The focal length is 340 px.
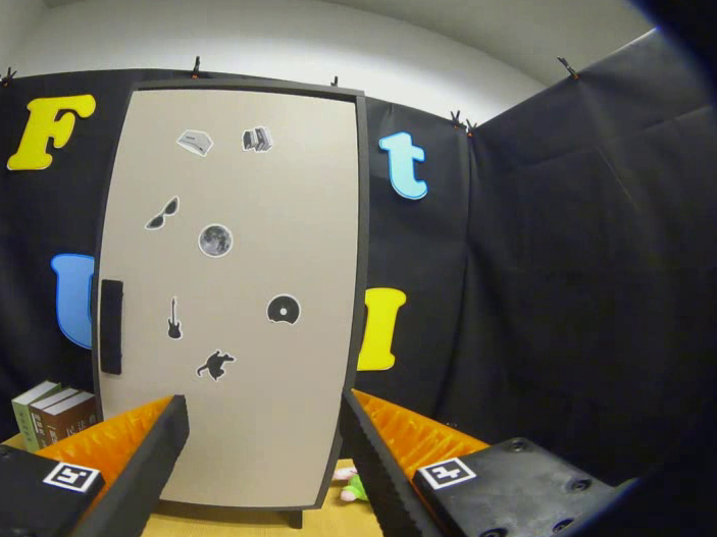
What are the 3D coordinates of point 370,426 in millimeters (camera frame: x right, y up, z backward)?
(9, -71, -118)

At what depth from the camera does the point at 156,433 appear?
100 mm

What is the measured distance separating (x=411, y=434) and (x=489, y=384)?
836mm

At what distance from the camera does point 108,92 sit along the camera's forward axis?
654 mm

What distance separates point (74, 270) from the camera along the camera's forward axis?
0.609m

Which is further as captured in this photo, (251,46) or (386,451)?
(251,46)

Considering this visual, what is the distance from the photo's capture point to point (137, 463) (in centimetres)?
7.4

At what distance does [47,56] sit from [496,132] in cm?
157.6

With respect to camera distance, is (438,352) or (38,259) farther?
(438,352)

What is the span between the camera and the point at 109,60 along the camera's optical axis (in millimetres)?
690

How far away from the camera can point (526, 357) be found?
2.328ft

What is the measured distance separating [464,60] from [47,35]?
205.6 cm

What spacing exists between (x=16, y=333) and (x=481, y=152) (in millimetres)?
1528

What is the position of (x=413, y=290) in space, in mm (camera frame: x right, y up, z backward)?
(179, -81, -1041)

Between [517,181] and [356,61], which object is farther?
[356,61]

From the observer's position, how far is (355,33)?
3.927 feet

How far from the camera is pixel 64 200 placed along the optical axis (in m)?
0.607
